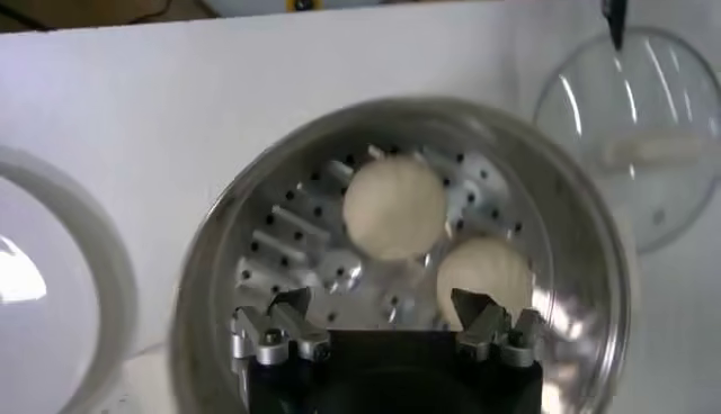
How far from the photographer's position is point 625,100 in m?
0.465

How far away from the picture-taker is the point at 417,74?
1.396ft

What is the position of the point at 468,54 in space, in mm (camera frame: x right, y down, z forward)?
(123, -183, 436)

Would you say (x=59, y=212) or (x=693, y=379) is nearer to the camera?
(x=59, y=212)

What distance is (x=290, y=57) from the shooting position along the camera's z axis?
0.402 meters

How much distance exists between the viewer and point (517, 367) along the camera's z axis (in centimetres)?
14.5

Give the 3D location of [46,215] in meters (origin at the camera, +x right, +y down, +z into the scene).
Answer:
(-0.326, 0.007, 0.375)

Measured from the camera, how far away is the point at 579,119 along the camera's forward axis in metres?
0.462

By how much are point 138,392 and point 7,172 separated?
273 mm

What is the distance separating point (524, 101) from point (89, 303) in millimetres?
551

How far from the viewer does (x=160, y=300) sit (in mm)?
412

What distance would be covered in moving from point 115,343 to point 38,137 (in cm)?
23.3

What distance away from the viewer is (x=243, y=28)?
15.41 inches

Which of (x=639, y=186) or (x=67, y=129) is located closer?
(x=67, y=129)

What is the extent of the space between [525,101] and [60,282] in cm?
56.8

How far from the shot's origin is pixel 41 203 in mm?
371

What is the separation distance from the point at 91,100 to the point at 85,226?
132mm

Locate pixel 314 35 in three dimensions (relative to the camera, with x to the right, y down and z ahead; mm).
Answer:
(-55, -191, 404)

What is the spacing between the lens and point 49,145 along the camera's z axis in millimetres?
373

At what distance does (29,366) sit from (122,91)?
31.3 centimetres
